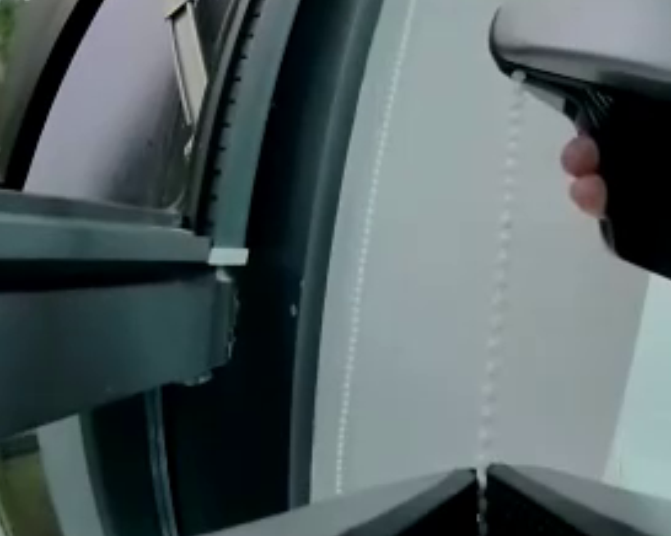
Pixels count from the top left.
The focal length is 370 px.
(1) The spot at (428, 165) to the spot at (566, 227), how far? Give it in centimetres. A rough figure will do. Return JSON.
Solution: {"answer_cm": 11}
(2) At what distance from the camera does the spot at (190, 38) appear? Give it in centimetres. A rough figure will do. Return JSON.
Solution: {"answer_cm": 28}
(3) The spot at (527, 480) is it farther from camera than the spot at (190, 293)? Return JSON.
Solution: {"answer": false}
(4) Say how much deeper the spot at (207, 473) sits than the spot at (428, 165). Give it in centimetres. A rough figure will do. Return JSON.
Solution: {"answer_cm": 6}
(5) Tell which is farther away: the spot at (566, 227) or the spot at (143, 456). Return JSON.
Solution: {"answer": "spot at (143, 456)"}
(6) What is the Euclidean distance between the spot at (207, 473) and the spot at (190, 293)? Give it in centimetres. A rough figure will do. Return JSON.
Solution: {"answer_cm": 18}
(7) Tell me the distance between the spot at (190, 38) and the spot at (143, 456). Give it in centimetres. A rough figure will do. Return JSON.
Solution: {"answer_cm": 37}
